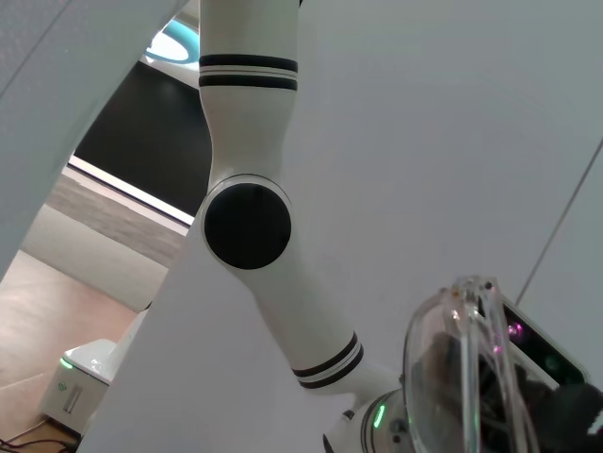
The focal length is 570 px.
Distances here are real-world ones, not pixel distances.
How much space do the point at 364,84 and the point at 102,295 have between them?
10.576 ft

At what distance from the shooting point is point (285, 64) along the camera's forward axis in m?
0.399

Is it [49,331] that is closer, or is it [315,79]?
[315,79]

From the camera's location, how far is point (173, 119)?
439.9cm

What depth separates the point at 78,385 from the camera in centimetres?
195.5

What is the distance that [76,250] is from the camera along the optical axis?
393.4 cm

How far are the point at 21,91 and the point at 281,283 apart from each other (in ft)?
0.793

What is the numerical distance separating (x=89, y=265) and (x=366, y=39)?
11.394 ft

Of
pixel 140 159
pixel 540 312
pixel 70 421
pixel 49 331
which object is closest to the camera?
pixel 540 312

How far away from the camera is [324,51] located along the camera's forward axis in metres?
0.704

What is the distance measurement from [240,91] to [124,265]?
3.820 meters

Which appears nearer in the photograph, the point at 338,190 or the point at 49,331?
the point at 338,190

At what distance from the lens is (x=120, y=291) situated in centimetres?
362.5

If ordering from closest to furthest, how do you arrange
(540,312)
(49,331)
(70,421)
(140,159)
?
1. (540,312)
2. (70,421)
3. (49,331)
4. (140,159)

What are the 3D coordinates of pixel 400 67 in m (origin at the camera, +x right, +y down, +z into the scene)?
(0.113, -0.194, 0.694)

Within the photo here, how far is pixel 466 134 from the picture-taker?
0.684 metres

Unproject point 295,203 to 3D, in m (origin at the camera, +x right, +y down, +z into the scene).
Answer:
(-0.015, -0.030, 0.705)

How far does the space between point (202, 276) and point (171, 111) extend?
12.848ft

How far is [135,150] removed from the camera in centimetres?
442.5

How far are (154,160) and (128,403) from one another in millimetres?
3877

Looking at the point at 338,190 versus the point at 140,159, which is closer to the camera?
the point at 338,190

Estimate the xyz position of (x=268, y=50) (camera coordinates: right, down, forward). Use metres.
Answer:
(-0.026, -0.120, 0.389)

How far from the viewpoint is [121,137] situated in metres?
4.435
